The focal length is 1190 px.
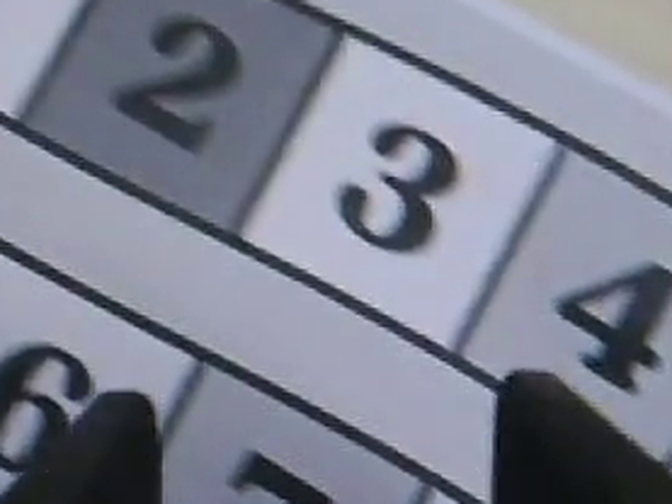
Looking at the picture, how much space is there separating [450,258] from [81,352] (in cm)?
7.0

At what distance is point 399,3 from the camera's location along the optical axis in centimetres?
22.8

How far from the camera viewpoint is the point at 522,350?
0.729ft

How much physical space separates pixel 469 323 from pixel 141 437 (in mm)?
122

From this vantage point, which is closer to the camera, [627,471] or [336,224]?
[627,471]

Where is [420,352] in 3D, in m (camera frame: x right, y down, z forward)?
(0.016, 0.018, 0.221)

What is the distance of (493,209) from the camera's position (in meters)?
0.224

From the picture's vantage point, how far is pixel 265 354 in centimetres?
22.0

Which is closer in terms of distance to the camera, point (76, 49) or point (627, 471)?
point (627, 471)

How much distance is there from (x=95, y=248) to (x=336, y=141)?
0.049m

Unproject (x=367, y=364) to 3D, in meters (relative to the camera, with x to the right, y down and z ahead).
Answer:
(0.006, 0.021, 0.221)

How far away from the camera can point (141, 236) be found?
221 millimetres

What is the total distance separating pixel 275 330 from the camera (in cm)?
22.1

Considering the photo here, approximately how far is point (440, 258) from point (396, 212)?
0.039ft

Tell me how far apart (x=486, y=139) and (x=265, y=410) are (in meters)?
0.065

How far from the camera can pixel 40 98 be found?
0.223 meters

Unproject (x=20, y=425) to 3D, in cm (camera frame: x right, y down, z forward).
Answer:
(-5.7, 3.1, 21.7)

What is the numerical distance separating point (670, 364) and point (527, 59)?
62 millimetres

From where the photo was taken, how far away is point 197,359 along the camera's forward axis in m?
0.220

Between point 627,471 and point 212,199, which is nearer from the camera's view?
point 627,471

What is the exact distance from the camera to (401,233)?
22.4 cm
